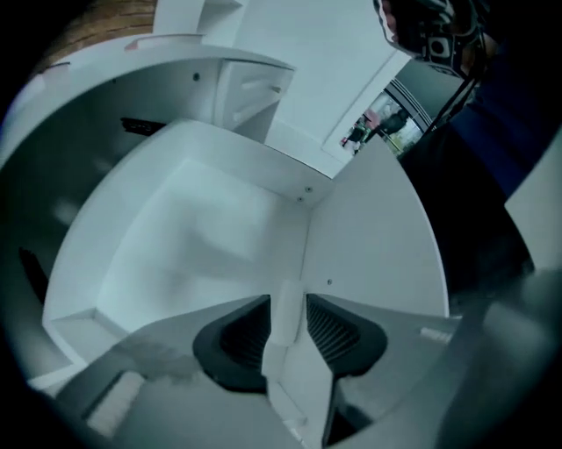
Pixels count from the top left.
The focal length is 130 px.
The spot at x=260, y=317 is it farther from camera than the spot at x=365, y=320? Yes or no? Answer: yes
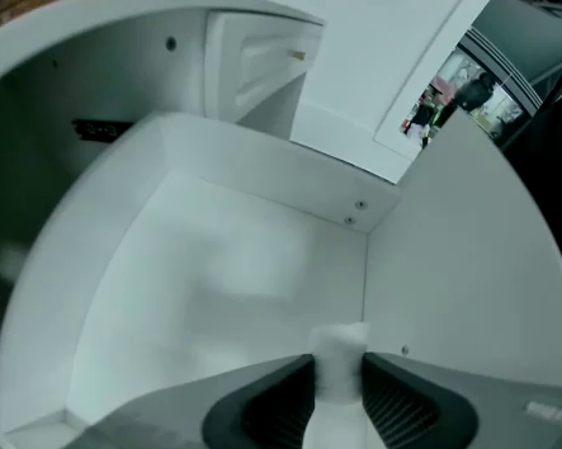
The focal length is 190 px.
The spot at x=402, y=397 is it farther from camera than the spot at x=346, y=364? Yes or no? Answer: no
